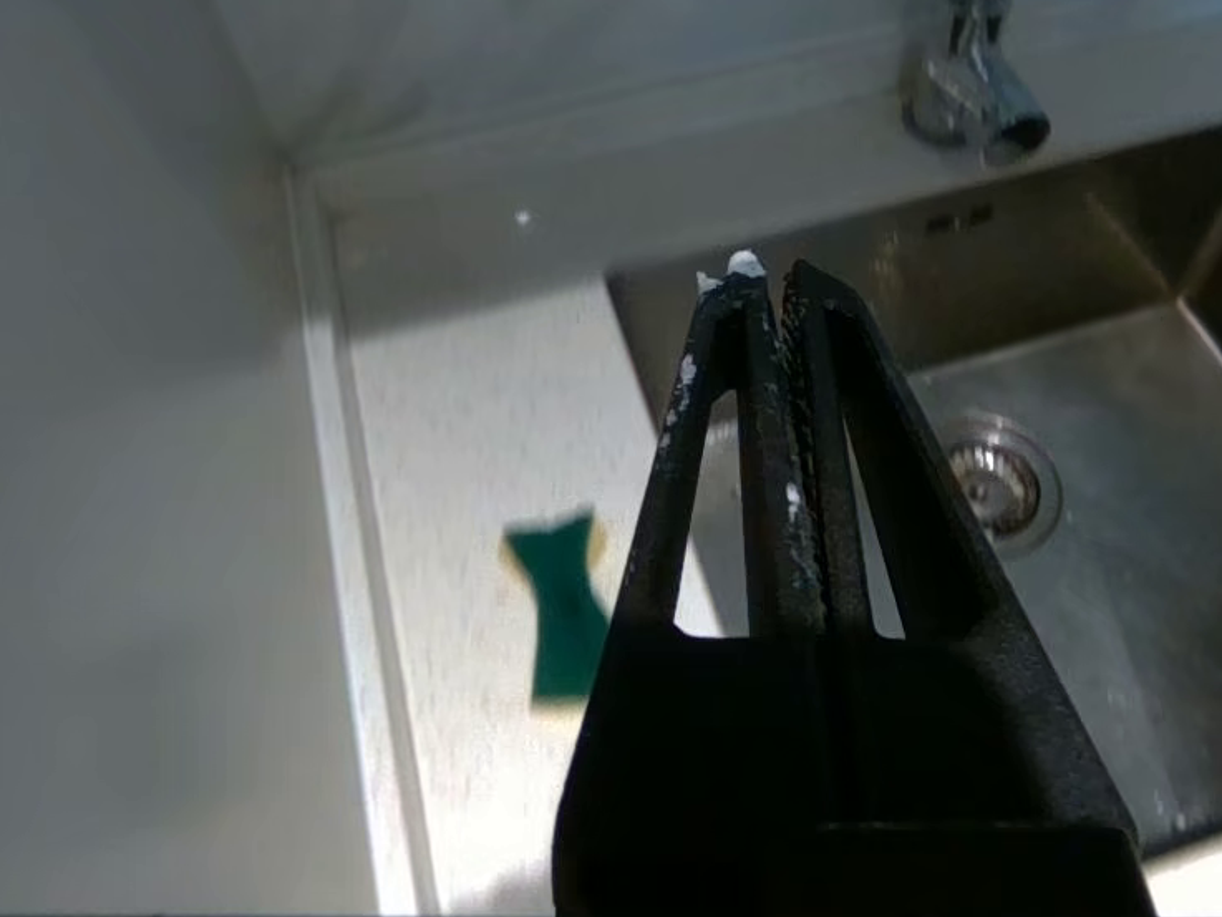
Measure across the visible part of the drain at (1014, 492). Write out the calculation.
True span ≈ 11.1 cm
Edges: (974, 411), (1040, 543)
Span in pixels = √((1040 − 974)² + (543 − 411)²) = 148 px
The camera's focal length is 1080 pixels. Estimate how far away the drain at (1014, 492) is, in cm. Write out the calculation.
Distance = focal length × true span / span in pixels = 1080 × 11.1 / 148 = 81.0 cm
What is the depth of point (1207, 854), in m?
0.479
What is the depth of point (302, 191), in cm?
63.2
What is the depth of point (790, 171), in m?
0.690
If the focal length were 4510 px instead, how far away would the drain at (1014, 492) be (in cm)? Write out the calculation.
Distance = focal length × true span / span in pixels = 4510 × 11.1 / 148 = 338.2 cm
